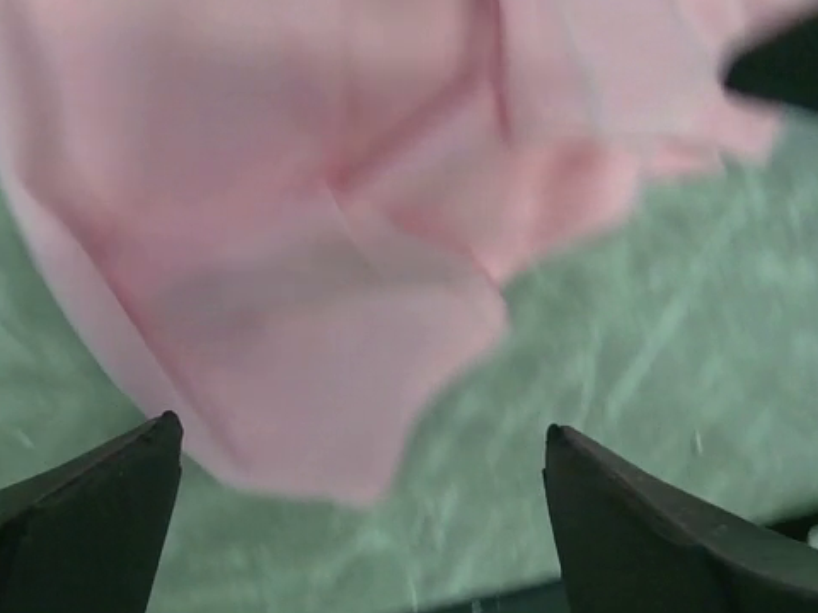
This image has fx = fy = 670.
the pink cloth located at (x=282, y=160) left/right from fingers: Left by 2.7 cm.
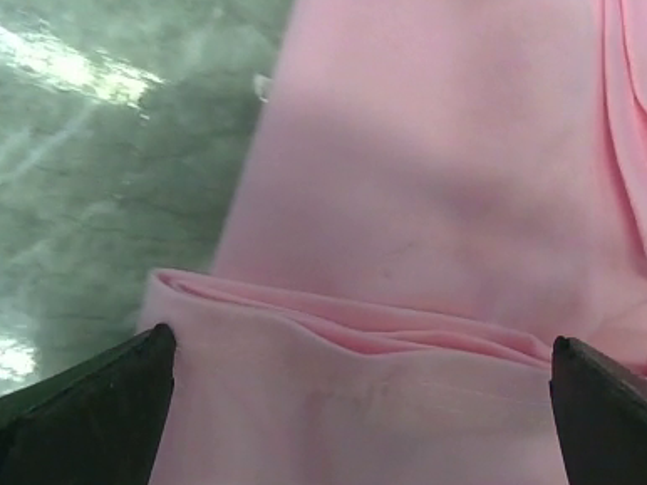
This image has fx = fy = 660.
the pink cloth located at (x=607, y=103) left/right from fingers: Right by 6.8 cm.
